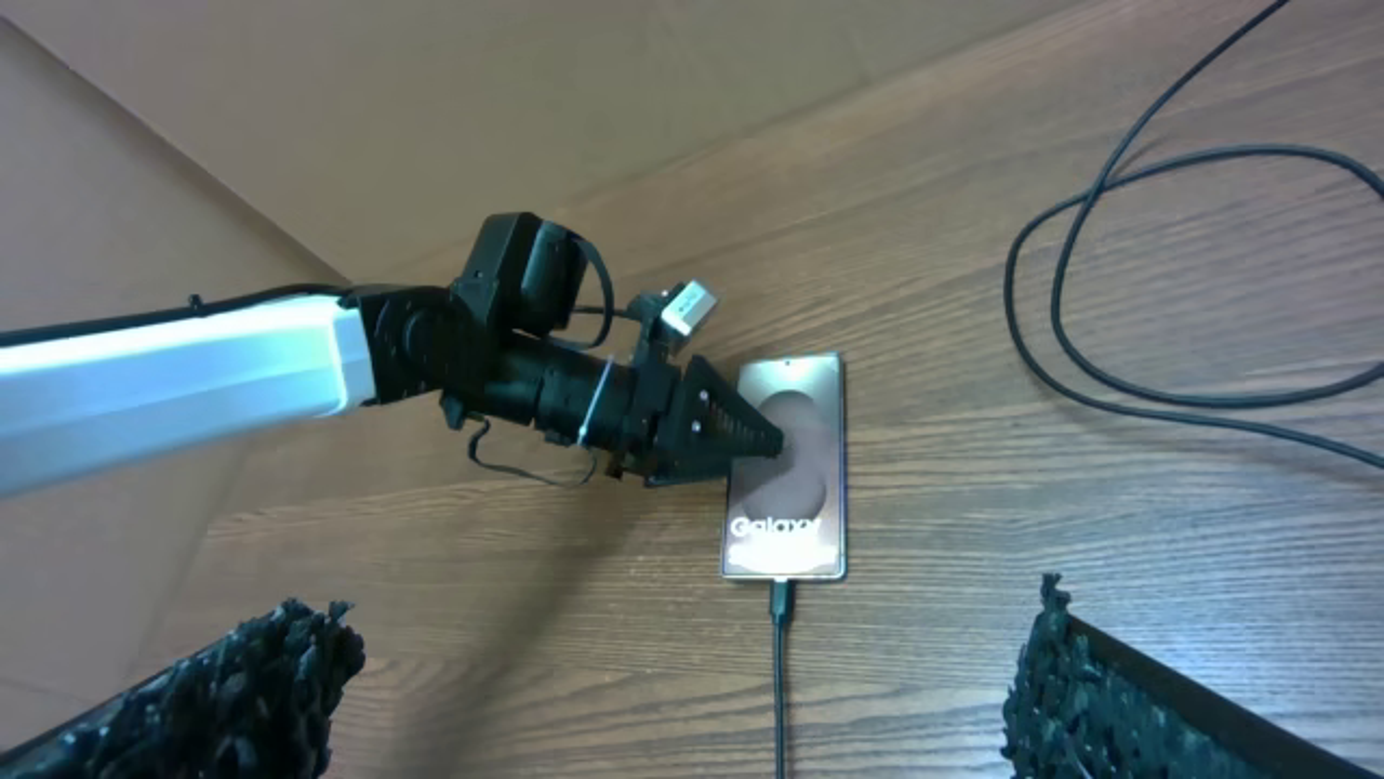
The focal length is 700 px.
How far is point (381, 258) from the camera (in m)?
1.009
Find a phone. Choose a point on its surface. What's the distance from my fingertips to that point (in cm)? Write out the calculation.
Where the fingertips would meet: pixel (684, 644), depth ≈ 9.5 cm
Phone: pixel (786, 496), depth ≈ 46.9 cm
Forward = object depth − fingertip depth = 46.9 − 9.5 = 37.4 cm
Right of the fingertips ≈ 6.7 cm
Down from the fingertips ≈ 3.8 cm
Straight-line distance = √(forward² + right² + down²) = √(37.4² + 6.7² + 3.8²) = 38.2 cm
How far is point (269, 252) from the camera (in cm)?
104.9
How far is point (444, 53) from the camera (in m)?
0.717
